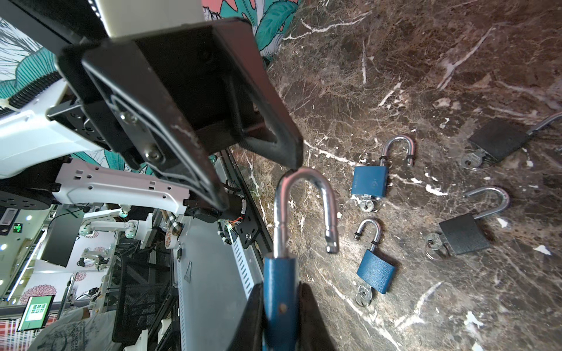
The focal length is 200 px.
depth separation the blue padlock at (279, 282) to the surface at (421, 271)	14.7 centimeters.
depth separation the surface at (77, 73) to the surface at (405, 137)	16.5 centimeters.
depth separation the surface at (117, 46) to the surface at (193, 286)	55.7 centimeters.
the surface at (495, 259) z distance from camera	18.0 centimeters.
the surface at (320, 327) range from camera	6.3 centimeters.
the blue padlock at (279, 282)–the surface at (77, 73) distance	12.4 centimeters.
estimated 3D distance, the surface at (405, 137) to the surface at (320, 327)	26.4 centimeters.
